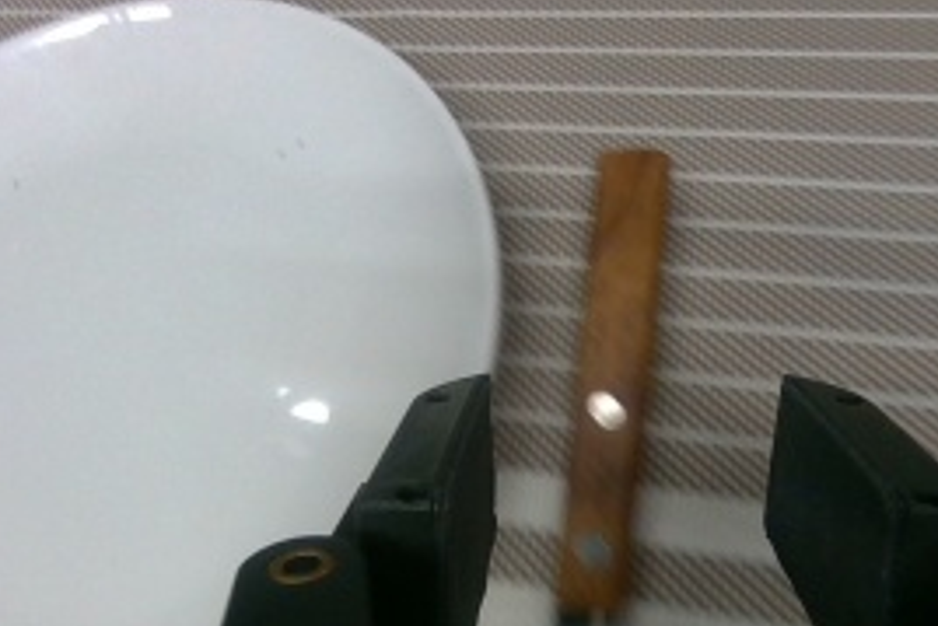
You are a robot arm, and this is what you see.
<question>Ignoring horizontal offset, is the plate near <159, 250> down or up from the smooth wooden handle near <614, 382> in the frame?</question>
<answer>Up.</answer>
<question>Versus the plate near <159, 250>, is the smooth wooden handle further right or further left in the image?</question>
<answer>Right.</answer>
<question>Is a finger opening of 30 mm too small for the smooth wooden handle?</question>
<answer>No.</answer>
